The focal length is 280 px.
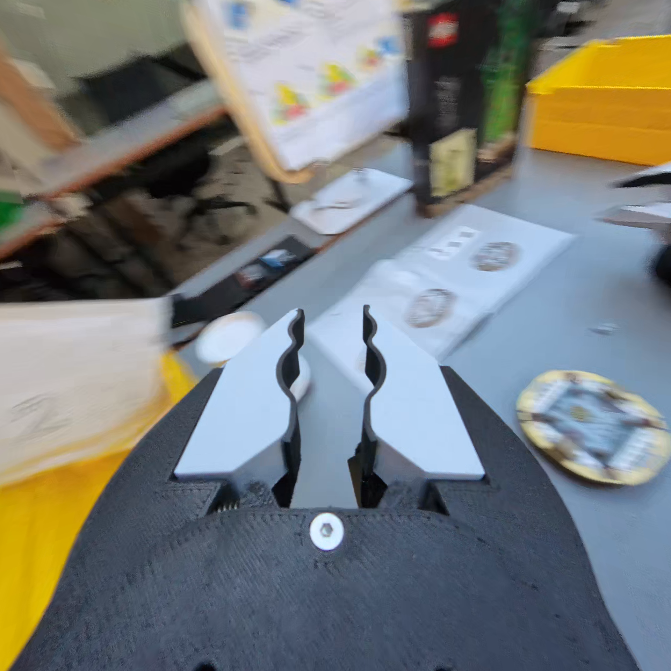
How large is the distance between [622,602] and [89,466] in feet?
1.889

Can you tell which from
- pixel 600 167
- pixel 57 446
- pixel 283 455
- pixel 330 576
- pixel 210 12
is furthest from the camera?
pixel 600 167

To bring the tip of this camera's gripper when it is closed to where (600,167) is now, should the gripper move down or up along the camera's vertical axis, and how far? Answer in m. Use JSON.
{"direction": "up", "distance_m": 0.276}

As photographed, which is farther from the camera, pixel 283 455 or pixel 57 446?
pixel 57 446

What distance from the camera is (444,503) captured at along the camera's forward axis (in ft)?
0.189

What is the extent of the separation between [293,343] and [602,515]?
30.8 centimetres

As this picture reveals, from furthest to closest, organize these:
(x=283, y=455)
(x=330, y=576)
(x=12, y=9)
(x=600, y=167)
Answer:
(x=12, y=9)
(x=600, y=167)
(x=283, y=455)
(x=330, y=576)

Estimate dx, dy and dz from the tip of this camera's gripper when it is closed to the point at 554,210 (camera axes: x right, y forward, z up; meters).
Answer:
(0.352, 0.299, 0.186)

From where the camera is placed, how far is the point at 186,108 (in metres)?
1.462

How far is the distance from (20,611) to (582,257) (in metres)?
0.717

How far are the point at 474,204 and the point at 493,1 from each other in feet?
0.809

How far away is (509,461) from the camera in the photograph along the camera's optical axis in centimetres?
6.5

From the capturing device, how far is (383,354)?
0.099 meters

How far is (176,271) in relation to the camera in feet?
6.692

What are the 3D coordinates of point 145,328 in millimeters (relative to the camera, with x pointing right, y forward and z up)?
(-215, 319, 8)

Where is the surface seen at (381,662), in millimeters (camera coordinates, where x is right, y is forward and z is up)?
(6, 37, -43)

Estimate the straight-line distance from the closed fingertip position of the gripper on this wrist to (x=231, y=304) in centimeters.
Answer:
41.7

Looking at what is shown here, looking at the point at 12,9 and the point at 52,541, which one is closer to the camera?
the point at 52,541

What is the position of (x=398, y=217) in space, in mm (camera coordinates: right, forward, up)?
(123, 547, 229)

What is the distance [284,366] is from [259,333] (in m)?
0.199

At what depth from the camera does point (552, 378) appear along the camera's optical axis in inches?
11.43

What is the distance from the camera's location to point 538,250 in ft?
1.359

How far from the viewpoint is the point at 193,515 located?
5.6cm

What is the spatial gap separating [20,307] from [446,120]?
552 millimetres

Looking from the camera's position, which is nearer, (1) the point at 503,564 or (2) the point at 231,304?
(1) the point at 503,564

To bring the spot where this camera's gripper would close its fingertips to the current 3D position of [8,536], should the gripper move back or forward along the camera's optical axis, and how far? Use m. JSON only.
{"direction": "forward", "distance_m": 0.118}

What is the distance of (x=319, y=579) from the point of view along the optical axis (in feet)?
0.146
